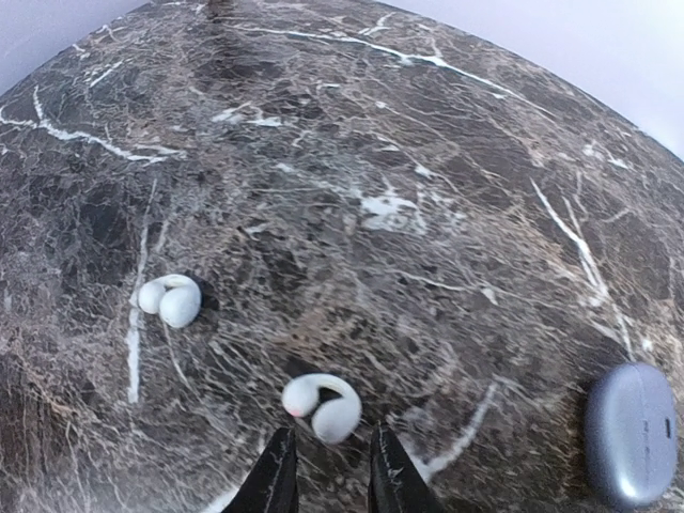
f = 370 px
Question: Any idea how far the point at x=311, y=74 is from the point at x=325, y=162 in meters? Round it.
Answer: 0.09 meters

Question: Any idea how far the point at x=36, y=305 is from the point at x=99, y=161 in meters? Round it.
Answer: 0.10 meters

Question: Any idea how far the point at x=424, y=261 is from the point at x=72, y=492 in meters? Round it.
Answer: 0.18 meters

Question: is the point at x=311, y=74 closer than 0.1 meters to the camera
Answer: No

